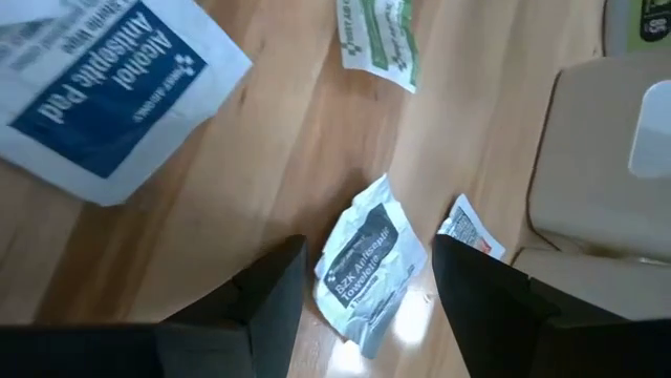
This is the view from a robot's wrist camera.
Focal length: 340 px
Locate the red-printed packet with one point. (471, 233)
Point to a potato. potato not found
